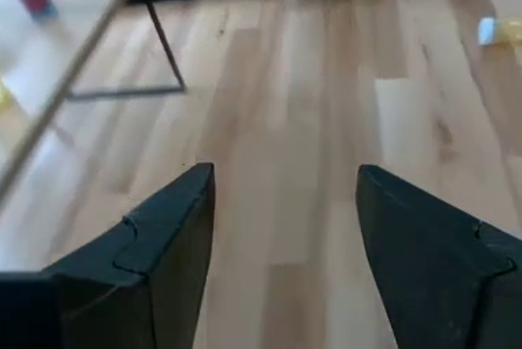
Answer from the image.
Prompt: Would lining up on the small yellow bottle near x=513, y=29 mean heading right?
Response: yes

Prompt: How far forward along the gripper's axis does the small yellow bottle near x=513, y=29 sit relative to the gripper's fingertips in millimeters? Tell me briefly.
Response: Looks like 335 mm.

